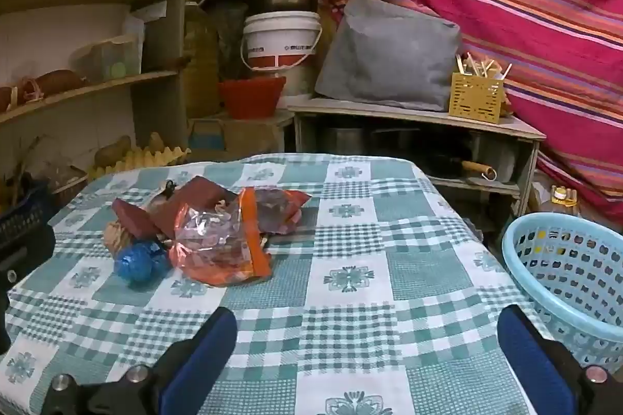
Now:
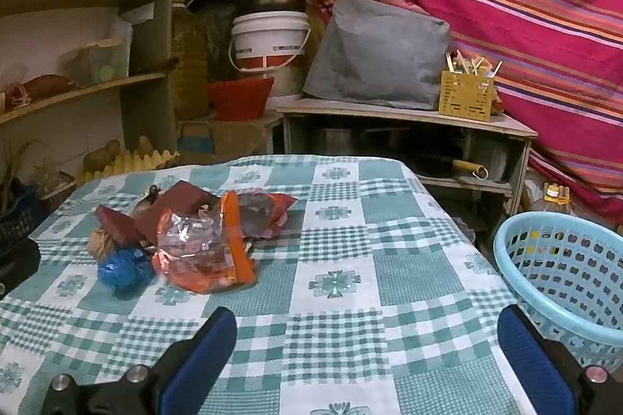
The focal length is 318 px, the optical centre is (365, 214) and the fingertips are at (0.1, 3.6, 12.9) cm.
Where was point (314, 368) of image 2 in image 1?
[329, 358]
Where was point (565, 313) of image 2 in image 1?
[571, 310]
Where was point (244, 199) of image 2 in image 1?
[260, 195]
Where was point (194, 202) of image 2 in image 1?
[211, 197]
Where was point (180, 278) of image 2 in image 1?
[197, 272]
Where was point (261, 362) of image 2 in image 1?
[277, 352]
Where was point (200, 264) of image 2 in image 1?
[217, 258]
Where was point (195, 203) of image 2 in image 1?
[212, 198]
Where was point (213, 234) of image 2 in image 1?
[230, 229]
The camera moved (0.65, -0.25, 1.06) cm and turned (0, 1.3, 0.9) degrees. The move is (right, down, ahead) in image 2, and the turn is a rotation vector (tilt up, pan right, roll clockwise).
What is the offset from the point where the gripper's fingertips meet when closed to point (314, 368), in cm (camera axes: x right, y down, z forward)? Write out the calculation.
Same point in image 1: (329, 358)
Lens distortion: too large to triangulate
Depth ≈ 20.4 cm
Right of the camera ≈ -3.6 cm
Down from the camera ≈ 10.9 cm
Offset = (right, down, depth) − fingertips = (-3.6, 10.9, 20.4) − (0.1, 3.6, 12.9) = (-3.7, 7.3, 7.5) cm
Between the fingers? no
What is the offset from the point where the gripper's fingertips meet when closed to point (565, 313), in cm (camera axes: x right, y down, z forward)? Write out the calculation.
Same point in image 1: (571, 310)
Lens distortion: too large to triangulate
Depth ≈ 21.8 cm
Right of the camera ≈ 16.7 cm
Down from the camera ≈ 8.3 cm
Offset = (right, down, depth) − fingertips = (16.7, 8.3, 21.8) − (0.1, 3.6, 12.9) = (16.6, 4.7, 8.9) cm
Between the fingers? no
